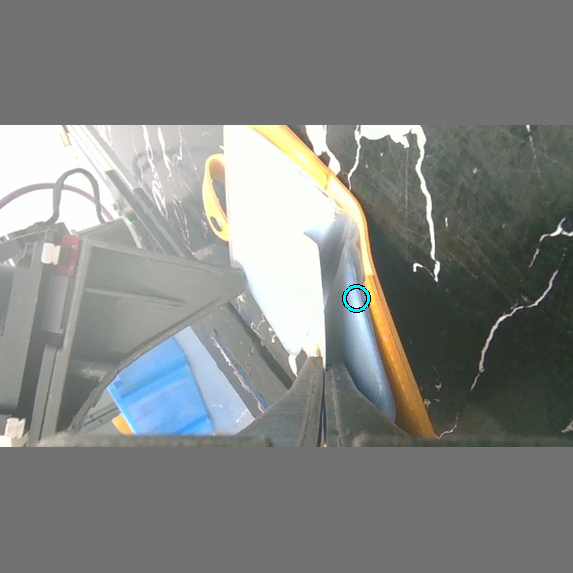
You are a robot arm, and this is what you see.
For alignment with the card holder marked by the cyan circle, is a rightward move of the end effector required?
Yes.
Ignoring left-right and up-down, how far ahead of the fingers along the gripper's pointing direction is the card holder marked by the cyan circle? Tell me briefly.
Approximately 0.7 centimeters.
